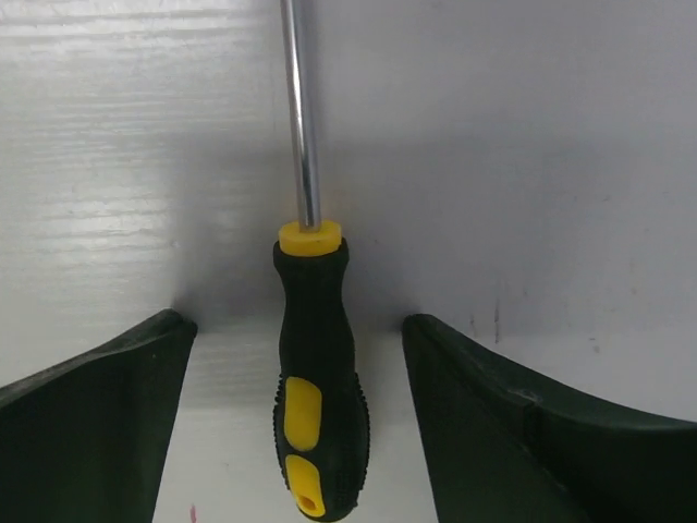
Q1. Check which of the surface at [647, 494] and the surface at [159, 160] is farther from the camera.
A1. The surface at [159, 160]

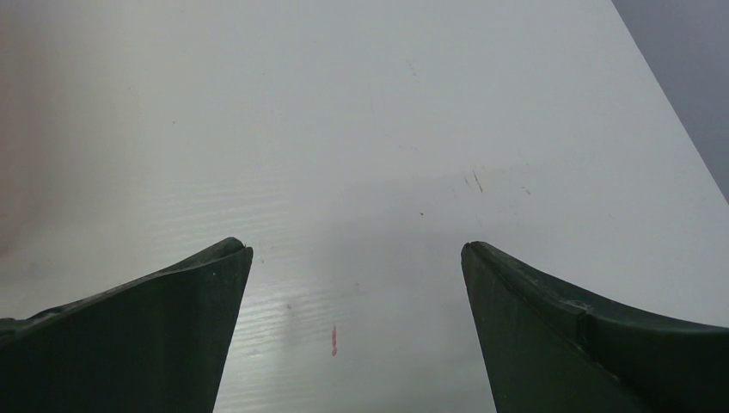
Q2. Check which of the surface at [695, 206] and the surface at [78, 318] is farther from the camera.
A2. The surface at [695, 206]

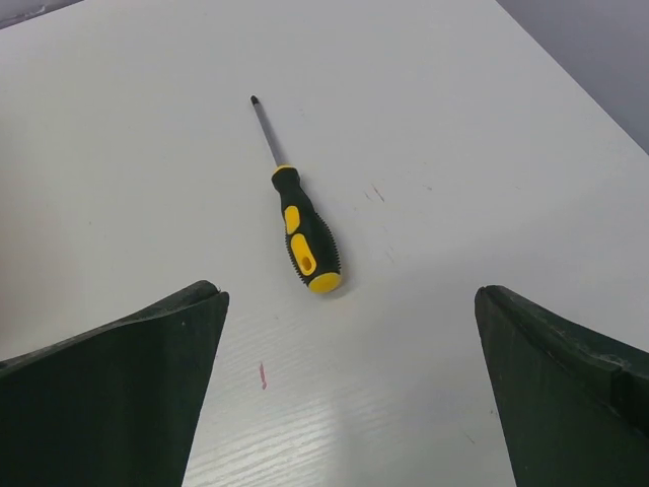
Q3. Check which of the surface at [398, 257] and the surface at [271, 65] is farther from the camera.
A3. The surface at [271, 65]

